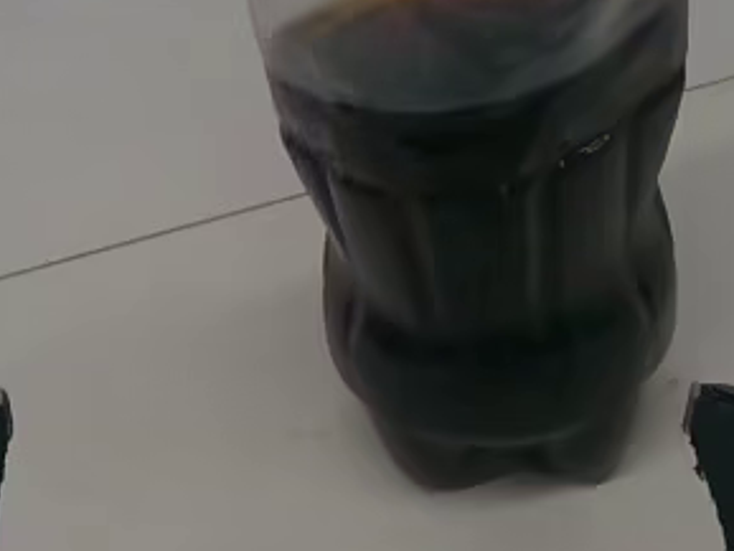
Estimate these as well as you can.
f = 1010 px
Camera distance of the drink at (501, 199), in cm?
14.5 centimetres
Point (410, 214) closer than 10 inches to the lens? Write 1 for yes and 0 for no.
1
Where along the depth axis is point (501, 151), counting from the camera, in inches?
5.5 inches
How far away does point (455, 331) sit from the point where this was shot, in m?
0.164 metres
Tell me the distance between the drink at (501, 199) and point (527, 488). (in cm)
5.9 centimetres
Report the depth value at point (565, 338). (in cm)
16.6 centimetres
